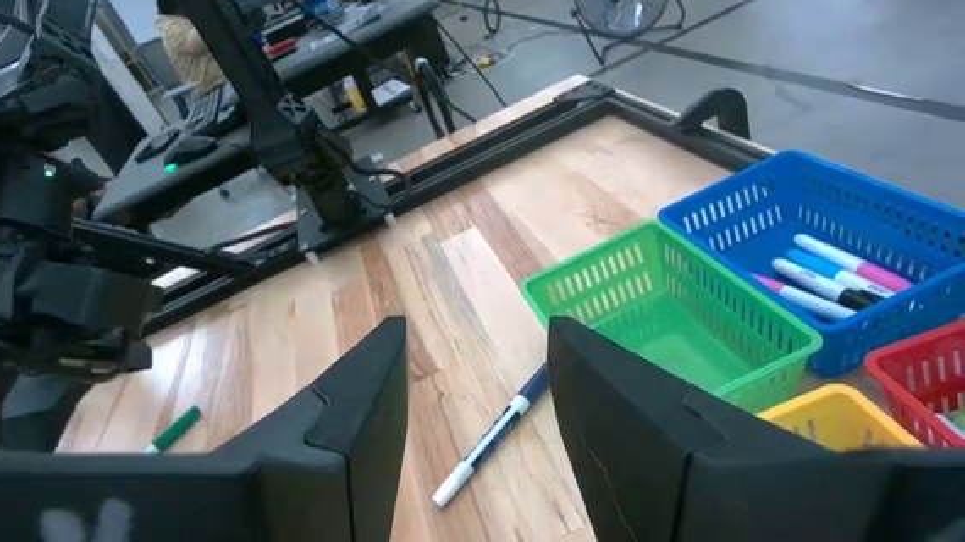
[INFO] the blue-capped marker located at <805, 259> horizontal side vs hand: right
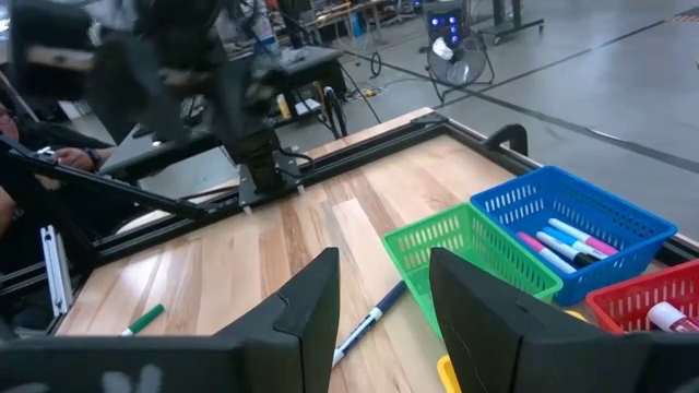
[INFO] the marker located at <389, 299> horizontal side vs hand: right
